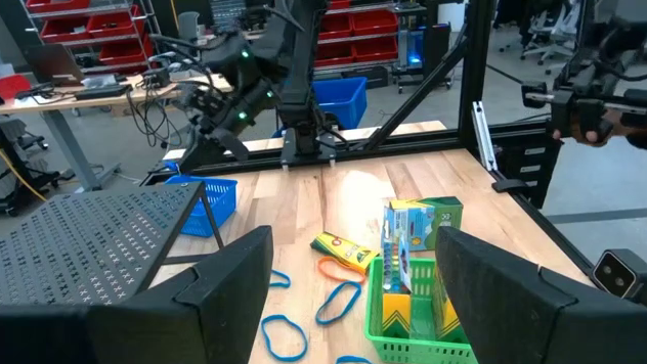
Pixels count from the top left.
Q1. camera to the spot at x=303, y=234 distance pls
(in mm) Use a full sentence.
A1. The spot at x=303, y=234 has a depth from the camera of 551 millimetres.

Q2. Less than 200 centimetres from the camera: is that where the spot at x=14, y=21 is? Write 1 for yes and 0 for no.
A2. 0

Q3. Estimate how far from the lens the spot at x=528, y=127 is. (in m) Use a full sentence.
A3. The depth of the spot at x=528, y=127 is 0.762 metres.

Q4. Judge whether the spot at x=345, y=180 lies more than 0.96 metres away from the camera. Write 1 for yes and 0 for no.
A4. 0

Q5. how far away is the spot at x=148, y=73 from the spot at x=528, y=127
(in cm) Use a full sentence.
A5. distance from the spot at x=528, y=127 to the spot at x=148, y=73 is roughly 195.4 centimetres

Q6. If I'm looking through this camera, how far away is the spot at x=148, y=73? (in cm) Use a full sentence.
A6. From the lens, the spot at x=148, y=73 is about 192.4 centimetres away.

